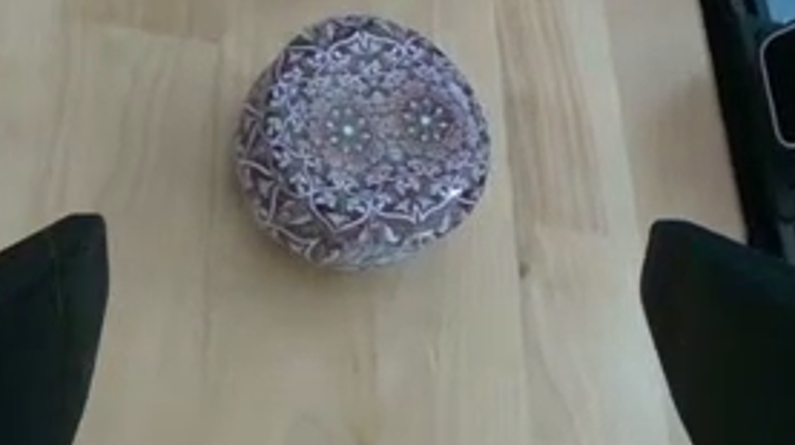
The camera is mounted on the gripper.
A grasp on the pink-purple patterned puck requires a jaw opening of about 7 centimeters.
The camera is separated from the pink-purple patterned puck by 23 centimeters.
